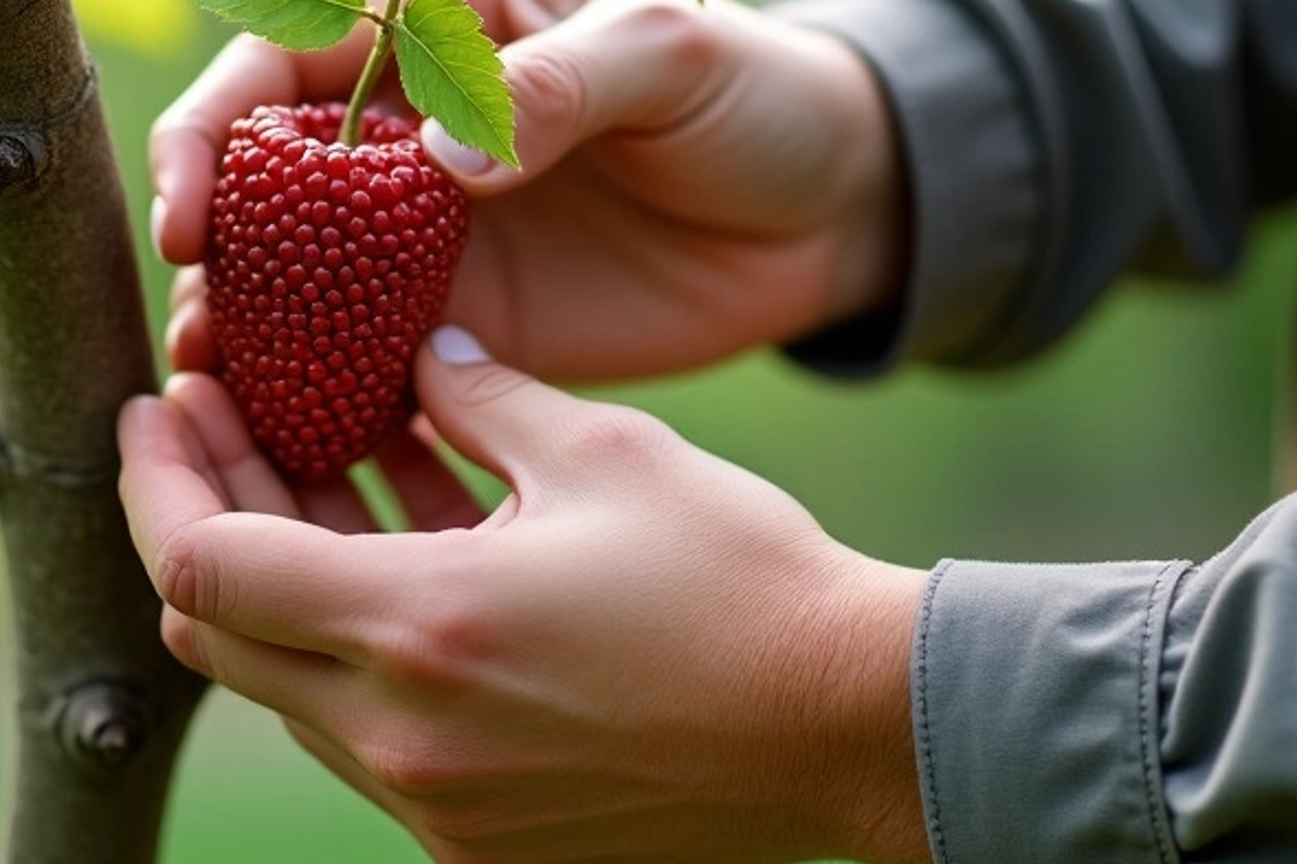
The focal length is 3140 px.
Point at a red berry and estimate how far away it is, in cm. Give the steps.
Position in the image: (328, 278)
Edge pixels: (313, 480), (339, 106)
Span in pixels = sqrt((339 - 313)^2 + (480 - 106)^2) = 375 px
True span ≈ 8.4 cm
Depth = focal length * true span / span in pixels = 3140 * 8.4 / 375 = 70.3 cm
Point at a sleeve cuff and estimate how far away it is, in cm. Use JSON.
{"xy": [1058, 799], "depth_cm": 64.5}
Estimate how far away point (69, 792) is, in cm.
71.7
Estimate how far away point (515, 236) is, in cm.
85.2
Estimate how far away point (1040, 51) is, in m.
0.88
